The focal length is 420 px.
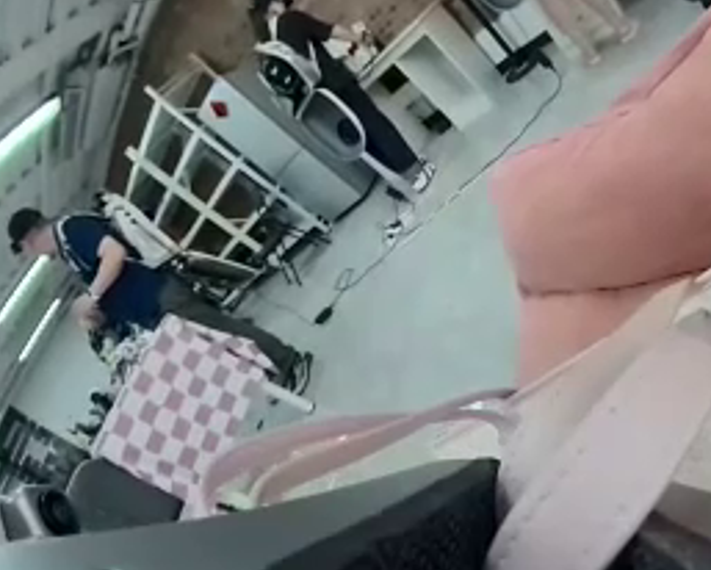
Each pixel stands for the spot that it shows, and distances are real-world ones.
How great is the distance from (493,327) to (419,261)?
0.885m

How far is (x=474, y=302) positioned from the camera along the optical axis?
1616mm

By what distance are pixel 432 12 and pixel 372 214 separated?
1649 millimetres

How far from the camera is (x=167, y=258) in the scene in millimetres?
2359

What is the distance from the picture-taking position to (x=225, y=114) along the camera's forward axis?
372.5 centimetres

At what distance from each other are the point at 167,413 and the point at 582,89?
2.529m

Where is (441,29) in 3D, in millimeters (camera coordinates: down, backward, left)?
(-1826, -2676, -504)

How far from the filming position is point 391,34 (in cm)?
324.6

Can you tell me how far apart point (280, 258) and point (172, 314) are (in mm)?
2728

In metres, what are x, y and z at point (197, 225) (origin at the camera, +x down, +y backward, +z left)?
(-0.659, -5.068, 1.841)

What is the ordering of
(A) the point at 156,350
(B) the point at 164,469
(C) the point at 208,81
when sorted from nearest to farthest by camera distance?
(B) the point at 164,469 → (A) the point at 156,350 → (C) the point at 208,81

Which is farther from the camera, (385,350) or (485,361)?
(385,350)

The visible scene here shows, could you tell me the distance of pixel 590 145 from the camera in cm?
35.5

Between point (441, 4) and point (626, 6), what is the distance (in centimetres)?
139.7

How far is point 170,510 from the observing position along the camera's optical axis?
166.1cm

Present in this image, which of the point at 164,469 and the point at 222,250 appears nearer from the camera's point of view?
the point at 164,469

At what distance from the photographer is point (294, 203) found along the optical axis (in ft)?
13.976

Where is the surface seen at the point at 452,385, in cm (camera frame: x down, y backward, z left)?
(36.4, -146.4, -32.9)

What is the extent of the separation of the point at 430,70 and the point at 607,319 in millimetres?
2952

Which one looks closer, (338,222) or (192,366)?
(192,366)

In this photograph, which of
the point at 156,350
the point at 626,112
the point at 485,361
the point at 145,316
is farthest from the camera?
the point at 145,316

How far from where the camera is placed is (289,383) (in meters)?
2.635

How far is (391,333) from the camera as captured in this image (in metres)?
2.070
